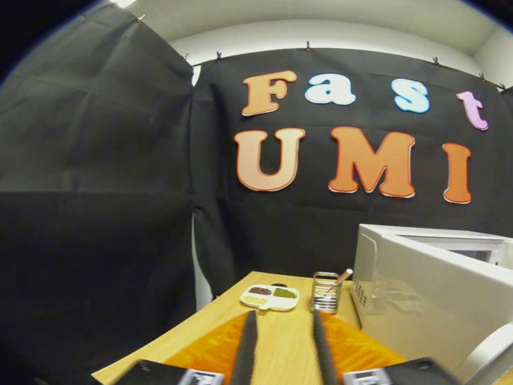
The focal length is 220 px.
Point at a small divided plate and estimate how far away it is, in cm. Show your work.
Location: (270, 297)
Endpoints: (240, 295), (299, 299)
Size in pixels = √((299 − 240)² + (299 − 295)²) = 59 px
Actual size ≈ 16.3 cm
Distance = focal length × actual size ÷ size in pixels = 220 × 16.3 ÷ 59 = 60.8 cm
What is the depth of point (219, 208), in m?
1.015
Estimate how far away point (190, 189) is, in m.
0.938
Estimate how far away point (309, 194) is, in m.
0.884
